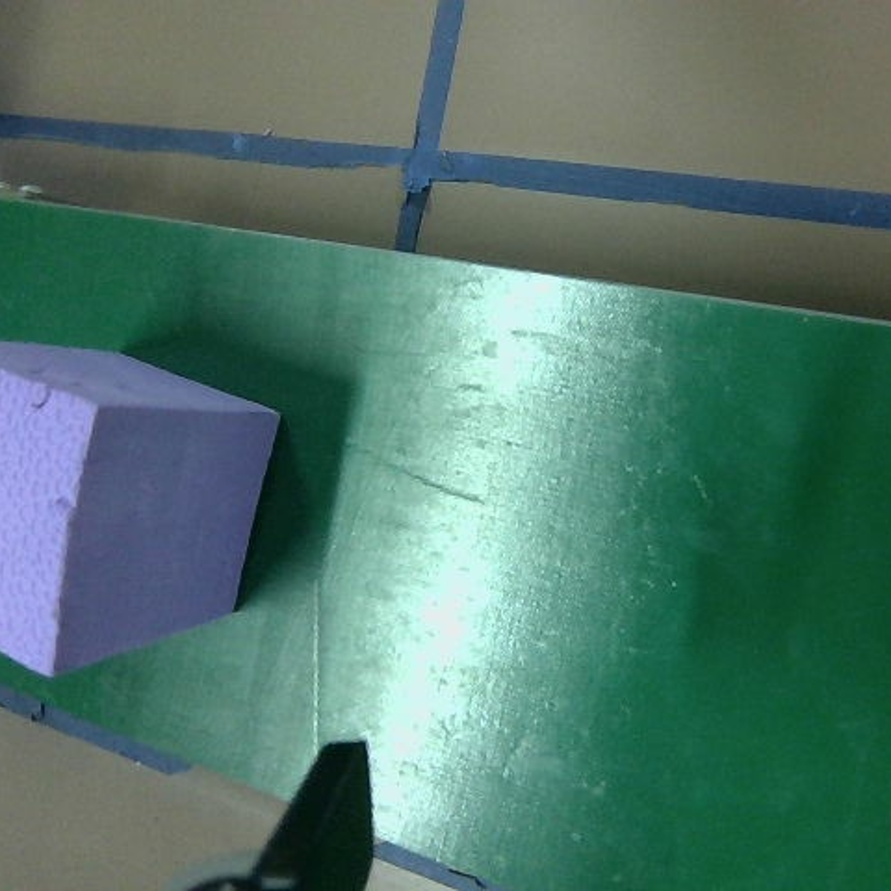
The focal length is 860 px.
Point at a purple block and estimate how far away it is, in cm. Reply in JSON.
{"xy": [116, 472], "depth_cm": 19.7}
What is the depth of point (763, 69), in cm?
25.4
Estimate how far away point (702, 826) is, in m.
0.196
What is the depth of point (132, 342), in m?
0.250
